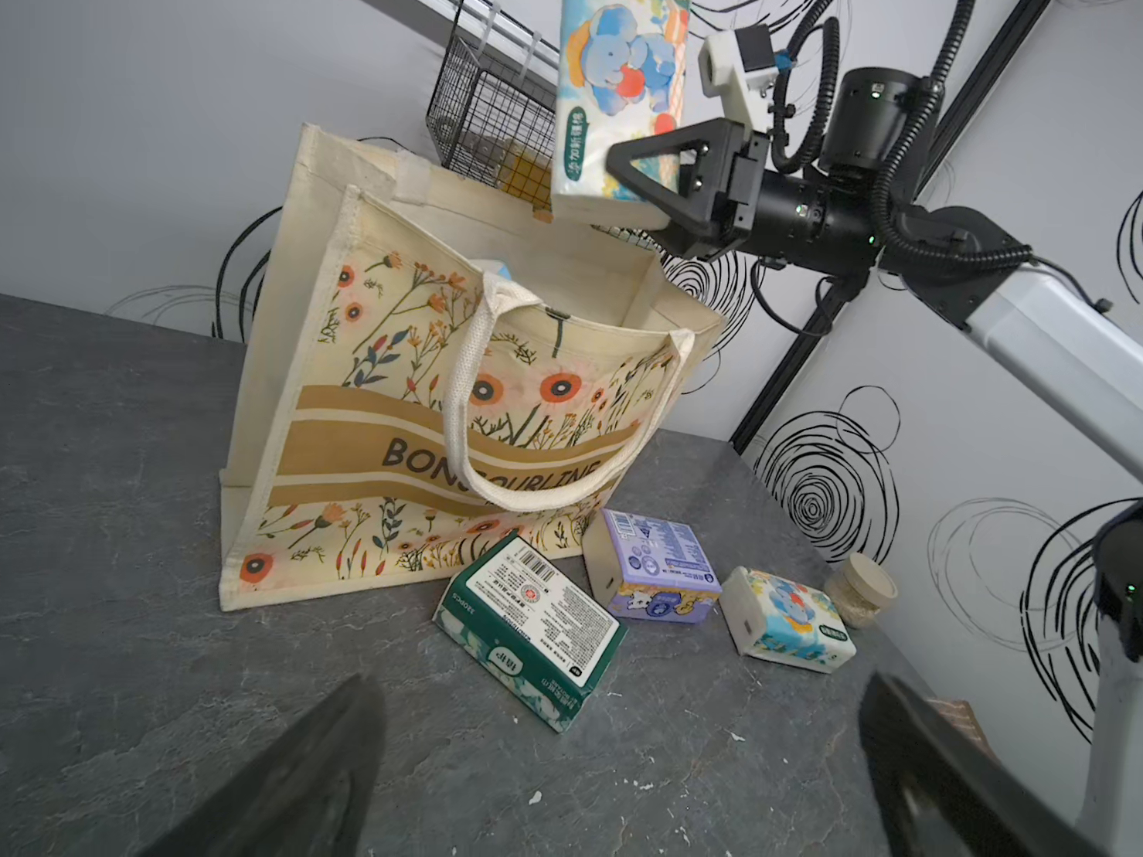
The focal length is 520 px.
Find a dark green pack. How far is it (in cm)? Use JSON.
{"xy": [529, 628], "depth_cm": 41.8}
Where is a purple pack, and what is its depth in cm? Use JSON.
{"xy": [651, 570], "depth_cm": 54.7}
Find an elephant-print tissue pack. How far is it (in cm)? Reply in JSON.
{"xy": [614, 83], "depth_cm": 34.6}
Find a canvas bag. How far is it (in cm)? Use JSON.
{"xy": [401, 442], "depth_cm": 39.1}
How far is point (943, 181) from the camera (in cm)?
90.9
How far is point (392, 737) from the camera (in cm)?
36.4
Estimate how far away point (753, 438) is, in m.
1.142
